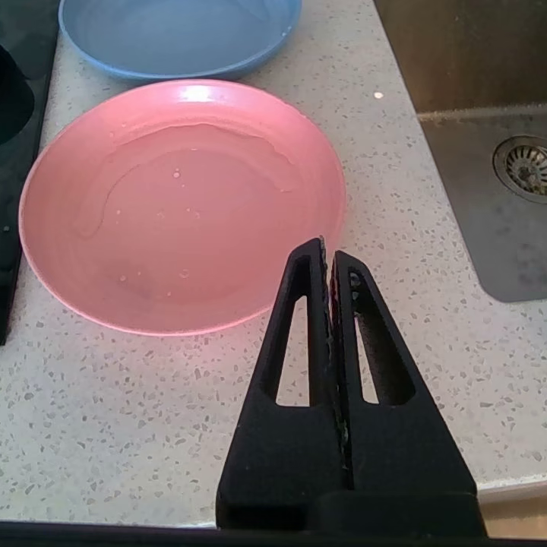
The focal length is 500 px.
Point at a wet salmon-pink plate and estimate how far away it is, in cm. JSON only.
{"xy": [183, 205], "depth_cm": 33.2}
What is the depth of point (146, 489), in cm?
24.3
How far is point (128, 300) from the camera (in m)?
0.282
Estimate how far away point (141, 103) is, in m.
0.360
